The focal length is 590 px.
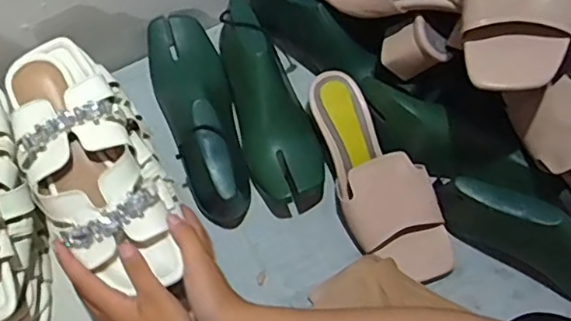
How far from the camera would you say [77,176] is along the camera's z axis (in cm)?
51.3

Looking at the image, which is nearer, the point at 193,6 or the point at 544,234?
the point at 544,234

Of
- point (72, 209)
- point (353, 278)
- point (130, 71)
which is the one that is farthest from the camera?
point (130, 71)

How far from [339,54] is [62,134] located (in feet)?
1.000

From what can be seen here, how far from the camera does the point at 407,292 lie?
0.584m

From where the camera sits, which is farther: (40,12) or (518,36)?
(40,12)

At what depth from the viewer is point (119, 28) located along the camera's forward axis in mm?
633

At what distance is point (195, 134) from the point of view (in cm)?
57.9

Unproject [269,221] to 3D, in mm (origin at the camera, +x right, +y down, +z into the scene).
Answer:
(-17, 65, 629)

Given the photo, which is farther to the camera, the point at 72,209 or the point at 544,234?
the point at 544,234

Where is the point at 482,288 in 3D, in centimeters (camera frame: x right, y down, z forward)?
(20.1, 13.2, 60.5)

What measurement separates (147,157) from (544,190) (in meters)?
0.415

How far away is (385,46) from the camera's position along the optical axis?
24.31 inches

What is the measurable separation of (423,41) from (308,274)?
265mm

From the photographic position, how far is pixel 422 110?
0.598 meters

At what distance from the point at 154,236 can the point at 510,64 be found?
1.087 ft

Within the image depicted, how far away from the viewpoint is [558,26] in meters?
0.483

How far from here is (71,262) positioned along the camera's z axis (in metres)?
0.477

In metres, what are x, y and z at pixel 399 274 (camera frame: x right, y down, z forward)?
(0.113, 0.114, 0.585)

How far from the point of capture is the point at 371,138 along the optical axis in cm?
62.0

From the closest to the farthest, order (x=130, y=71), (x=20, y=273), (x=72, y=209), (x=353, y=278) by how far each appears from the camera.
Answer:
(x=72, y=209) → (x=20, y=273) → (x=353, y=278) → (x=130, y=71)

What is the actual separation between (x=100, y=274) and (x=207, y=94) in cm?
25.0

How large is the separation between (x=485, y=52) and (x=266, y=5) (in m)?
0.281
